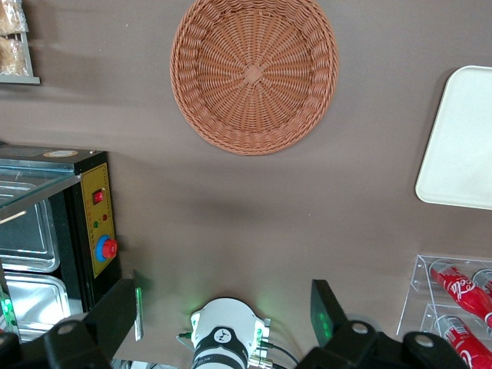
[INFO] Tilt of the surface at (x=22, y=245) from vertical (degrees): 87
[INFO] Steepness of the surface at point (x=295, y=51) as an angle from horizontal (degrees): 2
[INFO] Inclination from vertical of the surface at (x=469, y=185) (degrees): 89
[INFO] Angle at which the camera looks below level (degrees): 71
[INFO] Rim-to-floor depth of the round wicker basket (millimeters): 45
